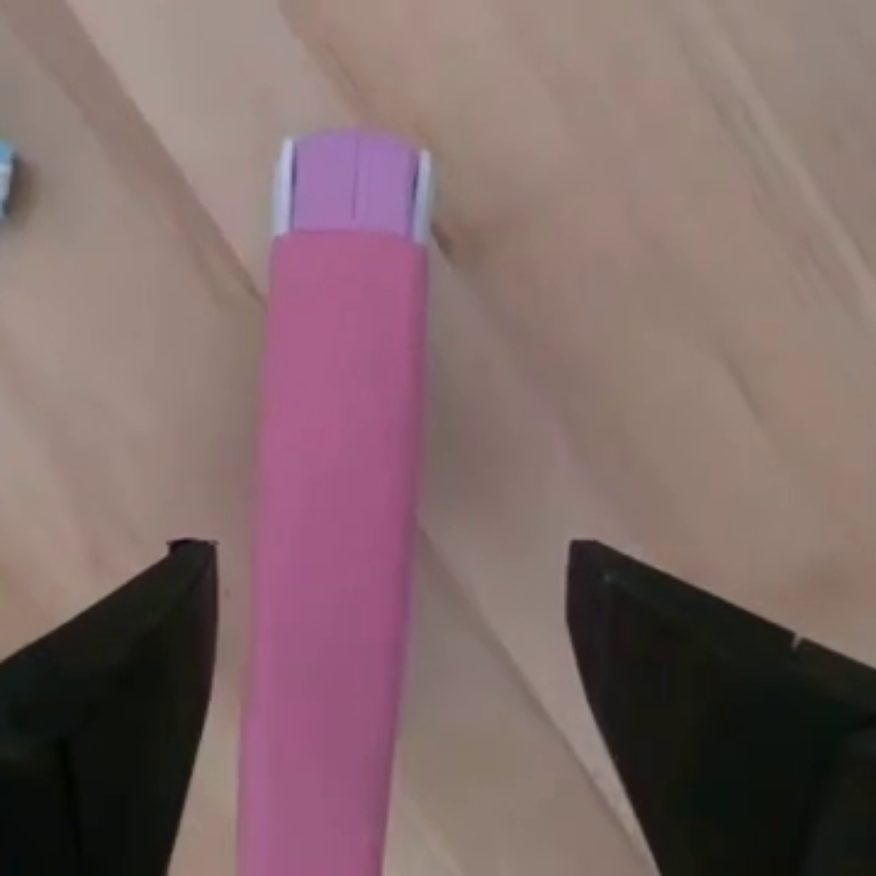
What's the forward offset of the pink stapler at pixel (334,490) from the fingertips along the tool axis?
About 4 centimeters
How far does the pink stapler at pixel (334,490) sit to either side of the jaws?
Left 1 centimeter
